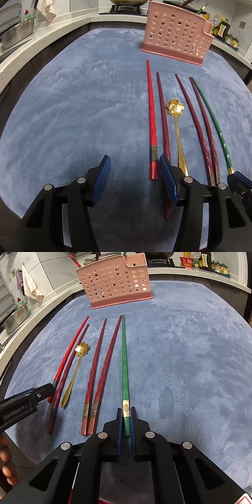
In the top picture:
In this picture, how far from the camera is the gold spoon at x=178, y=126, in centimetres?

Around 15.5 centimetres.

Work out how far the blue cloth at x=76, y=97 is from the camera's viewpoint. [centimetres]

Close to 17.4 centimetres.

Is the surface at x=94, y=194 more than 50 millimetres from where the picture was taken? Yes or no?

yes

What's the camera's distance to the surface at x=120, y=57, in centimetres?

It's about 24.1 centimetres away.

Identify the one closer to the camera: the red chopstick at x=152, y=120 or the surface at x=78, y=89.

The red chopstick at x=152, y=120 is in front.

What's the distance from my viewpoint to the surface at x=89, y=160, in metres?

The surface at x=89, y=160 sits about 0.127 metres away.

